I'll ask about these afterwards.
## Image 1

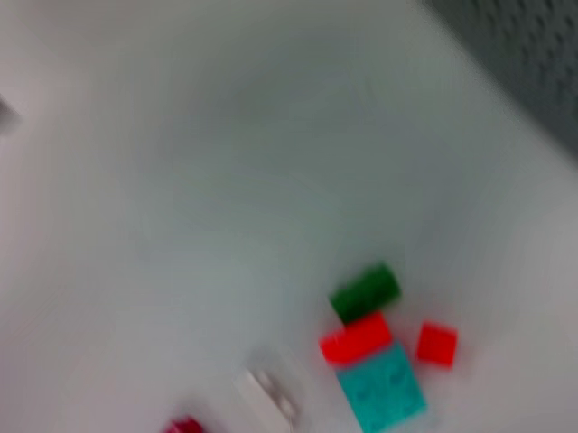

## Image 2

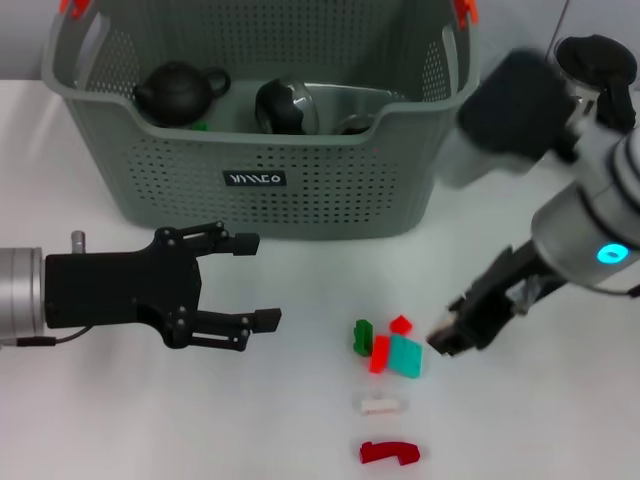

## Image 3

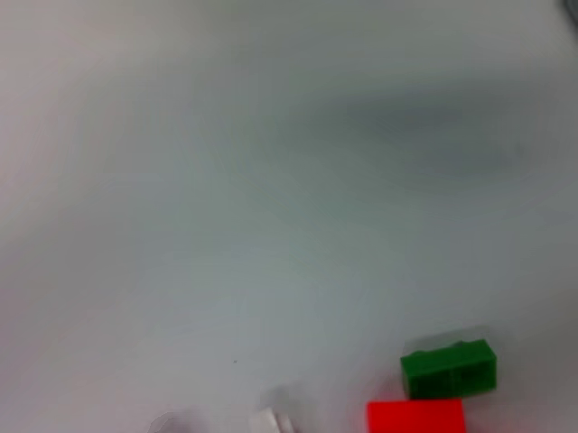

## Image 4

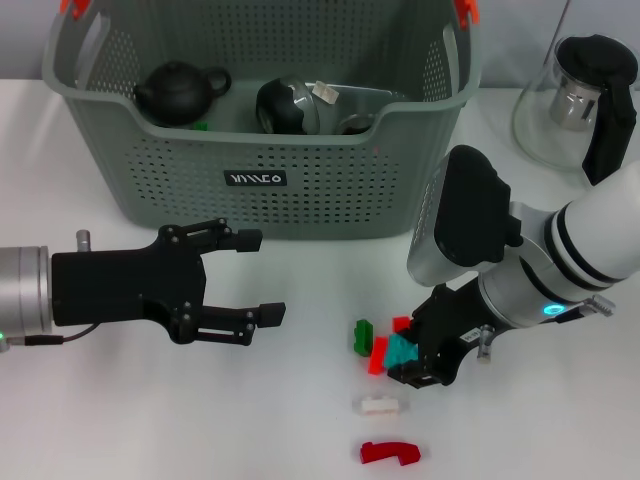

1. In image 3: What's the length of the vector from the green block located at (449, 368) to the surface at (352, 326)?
0.039 meters.
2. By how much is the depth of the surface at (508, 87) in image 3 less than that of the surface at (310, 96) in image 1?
0.051 meters.
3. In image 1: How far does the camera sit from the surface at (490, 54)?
0.249 meters.
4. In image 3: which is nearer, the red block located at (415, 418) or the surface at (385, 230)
The red block located at (415, 418).
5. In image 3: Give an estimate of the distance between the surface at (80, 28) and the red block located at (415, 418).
0.245 meters.
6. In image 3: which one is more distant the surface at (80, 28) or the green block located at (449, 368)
The surface at (80, 28).
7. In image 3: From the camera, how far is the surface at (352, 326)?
0.210 meters.
